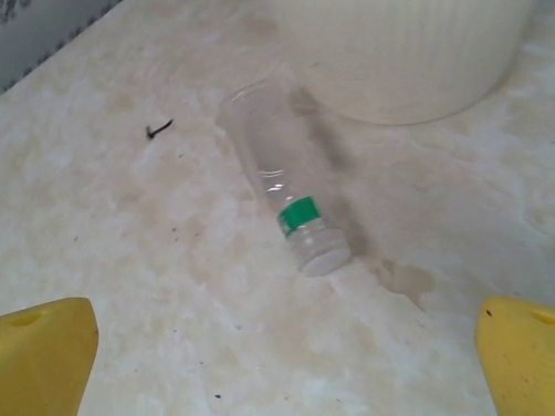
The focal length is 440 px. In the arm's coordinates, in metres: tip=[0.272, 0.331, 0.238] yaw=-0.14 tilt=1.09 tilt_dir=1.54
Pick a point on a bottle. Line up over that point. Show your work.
Bottle: pixel (283, 173)
Going straight down, the gripper lands at: (360, 415)
Gap right in the image ≈ -0.037 m
Gap up in the image ≈ 0.155 m
Image right, in the arm's axes = (cos(yaw), sin(yaw)) = (cos(-0.14), sin(-0.14)) = (0.990, -0.140)
Image up, in the arm's axes = (-sin(yaw), cos(yaw)) = (0.140, 0.990)
Move = gap right × image right + gap up × image up = -0.037 × (0.990, -0.140) + 0.155 × (0.140, 0.990) = (-0.015, 0.159) m
Target = tip + move = (0.272, 0.331) + (-0.015, 0.159) = (0.257, 0.490) m
Distance to move = √((-0.015)² + 0.159²) = 0.160 m
Lined up before moving (within 0.02 m)? 0.160 ≥ 0.02, so no
